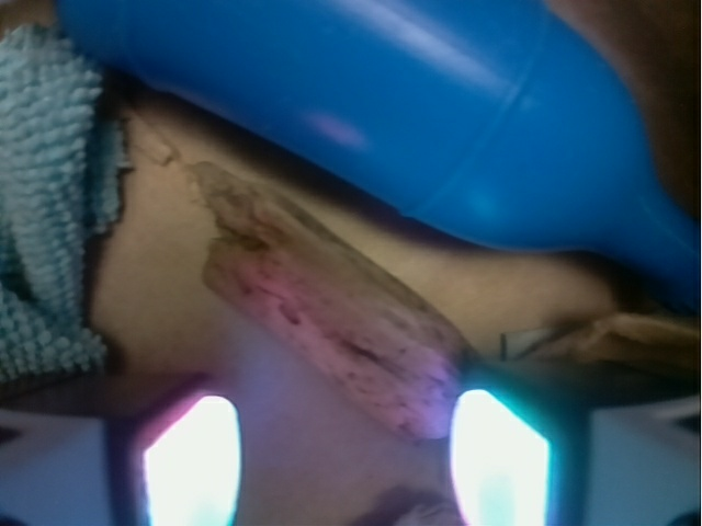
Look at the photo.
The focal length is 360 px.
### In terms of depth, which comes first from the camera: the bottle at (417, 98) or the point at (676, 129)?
the bottle at (417, 98)

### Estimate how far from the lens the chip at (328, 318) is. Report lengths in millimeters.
about 59 millimetres

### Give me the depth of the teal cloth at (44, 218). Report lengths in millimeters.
about 53 millimetres

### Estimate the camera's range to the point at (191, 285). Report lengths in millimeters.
about 68 millimetres

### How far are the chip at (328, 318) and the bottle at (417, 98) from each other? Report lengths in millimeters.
about 35 millimetres

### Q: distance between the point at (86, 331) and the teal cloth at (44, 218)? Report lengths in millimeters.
about 22 millimetres

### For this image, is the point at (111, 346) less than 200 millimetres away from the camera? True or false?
true

